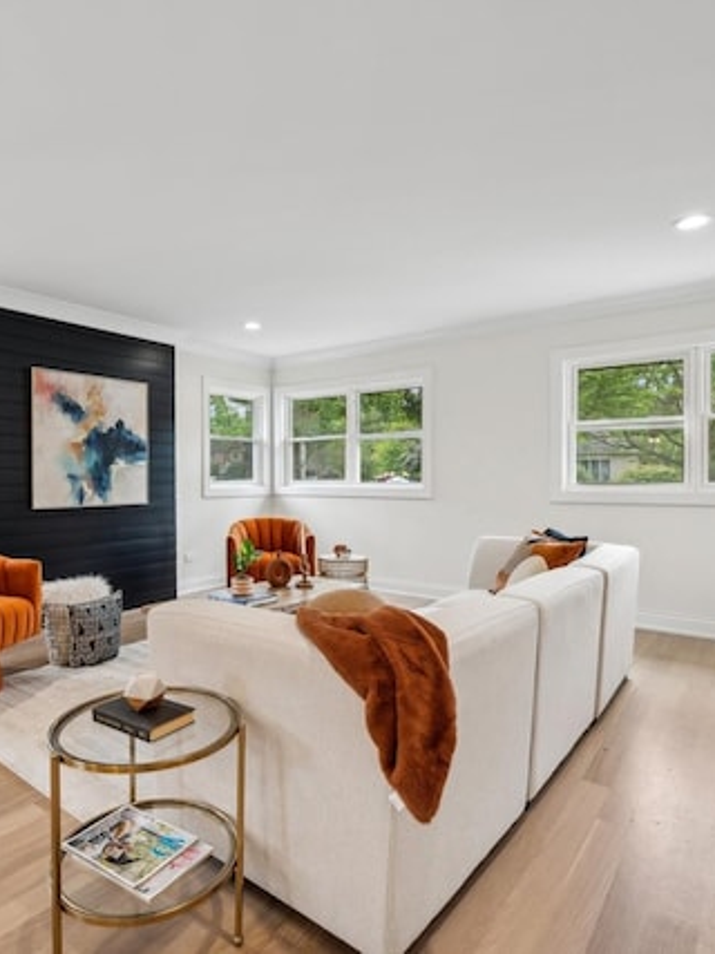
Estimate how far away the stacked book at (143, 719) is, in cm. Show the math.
Edges: (93, 719), (194, 720)
True size ≈ 25.2 cm
Size in the image = √((194 − 93)² + (720 − 719)²) = 101 px
Focal length ≈ 590 px
Depth = focal length × true size / size in the image = 590 × 25.2 / 101 = 147.2 cm
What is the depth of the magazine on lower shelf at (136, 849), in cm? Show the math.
Edges: (63, 843), (210, 851)
True size ≈ 37.3 cm
Size in the image = √((210 − 63)² + (851 − 843)²) = 147 px
Depth = focal length × true size / size in the image = 590 × 37.3 / 147 = 149.7 cm
